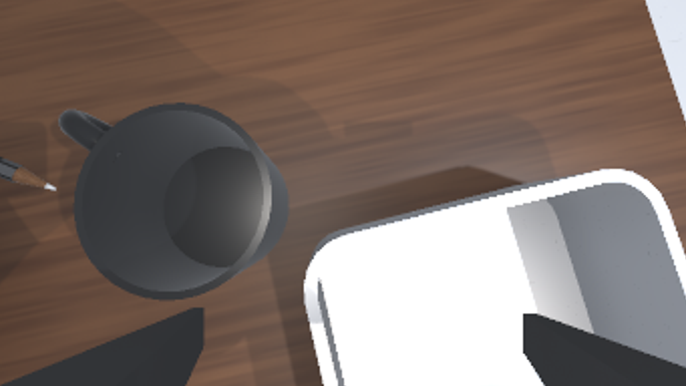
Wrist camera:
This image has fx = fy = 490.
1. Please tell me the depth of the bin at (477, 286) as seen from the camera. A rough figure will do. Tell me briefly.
About 0.28 metres.
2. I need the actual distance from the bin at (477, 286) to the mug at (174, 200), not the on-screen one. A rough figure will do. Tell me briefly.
Around 0.17 metres, point to point.
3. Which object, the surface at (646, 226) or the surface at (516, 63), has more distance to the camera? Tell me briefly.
I think the surface at (516, 63).
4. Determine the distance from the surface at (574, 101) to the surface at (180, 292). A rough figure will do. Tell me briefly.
I get 0.24 metres.
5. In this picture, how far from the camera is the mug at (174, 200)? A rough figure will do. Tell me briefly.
The depth is 0.27 metres.
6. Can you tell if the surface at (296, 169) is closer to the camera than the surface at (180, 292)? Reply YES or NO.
NO
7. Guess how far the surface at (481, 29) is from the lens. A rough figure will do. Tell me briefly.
It's about 0.29 metres away.
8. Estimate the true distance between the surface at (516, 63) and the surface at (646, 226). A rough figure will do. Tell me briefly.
About 0.13 metres apart.
